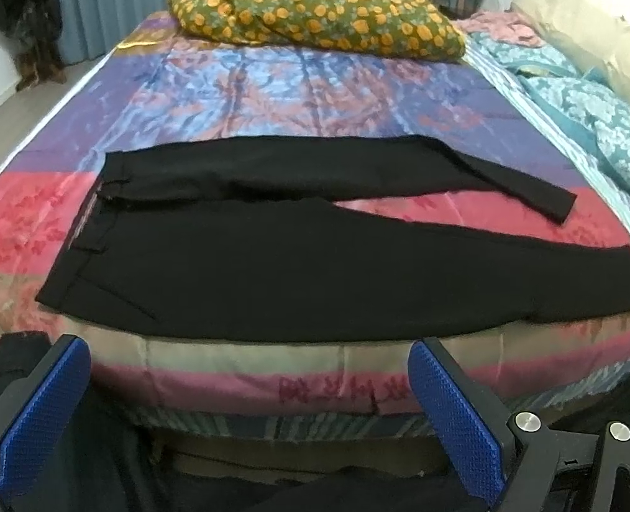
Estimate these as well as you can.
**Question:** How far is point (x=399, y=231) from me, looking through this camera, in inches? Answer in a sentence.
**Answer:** The depth of point (x=399, y=231) is 19.7 inches.

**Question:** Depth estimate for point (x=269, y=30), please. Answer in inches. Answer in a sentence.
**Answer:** The depth at point (x=269, y=30) is 41.3 inches.

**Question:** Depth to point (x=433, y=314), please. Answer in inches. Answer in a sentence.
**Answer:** In this image, the depth of point (x=433, y=314) is roughly 16.4 inches.

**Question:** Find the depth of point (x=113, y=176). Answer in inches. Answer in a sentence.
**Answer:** Point (x=113, y=176) is at a depth of 21.4 inches.

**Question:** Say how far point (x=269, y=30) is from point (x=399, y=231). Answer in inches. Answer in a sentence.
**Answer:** The vector from point (x=269, y=30) to point (x=399, y=231) has a length of 35.5 inches.

